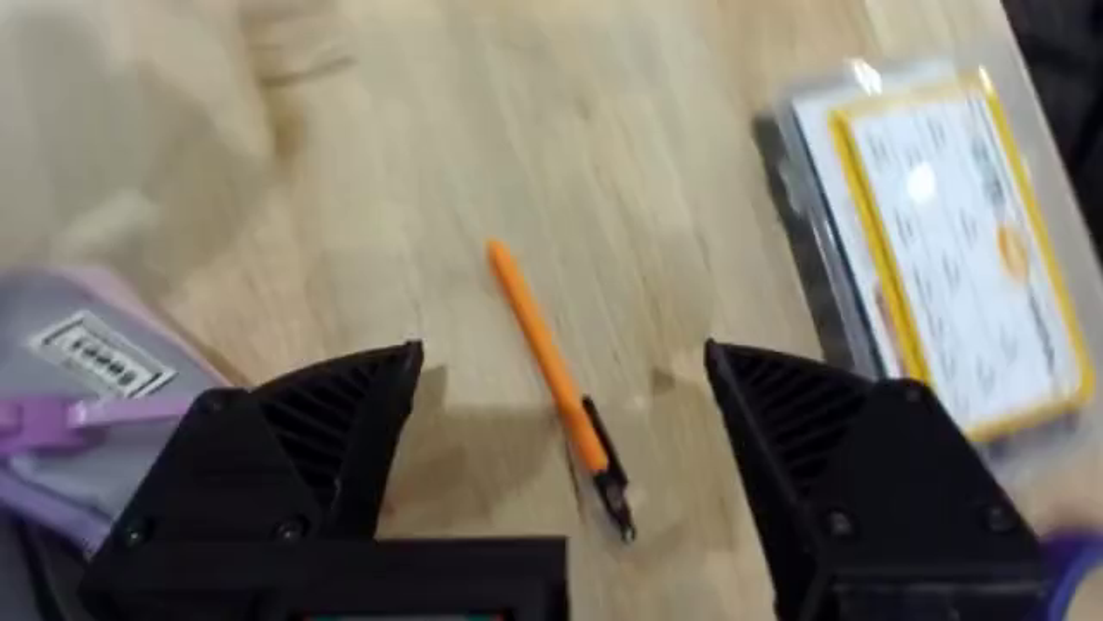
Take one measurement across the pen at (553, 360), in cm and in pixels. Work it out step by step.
Actual span ~ 14.9 cm
Endpoints: (500, 242), (634, 537)
Span in pixels = sqrt((634 - 500)**2 + (537 - 242)**2) = 324 px
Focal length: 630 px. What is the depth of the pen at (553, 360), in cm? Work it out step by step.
Depth = focal length * actual span / span in pixels = 630 * 14.9 / 324 = 29.0 cm
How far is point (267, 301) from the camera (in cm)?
27.6
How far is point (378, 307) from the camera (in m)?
0.28
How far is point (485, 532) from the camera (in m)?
0.28
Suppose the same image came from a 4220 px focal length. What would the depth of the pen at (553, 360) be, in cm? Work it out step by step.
Depth = focal length * actual span / span in pixels = 4220 * 14.9 / 324 = 194.1 cm
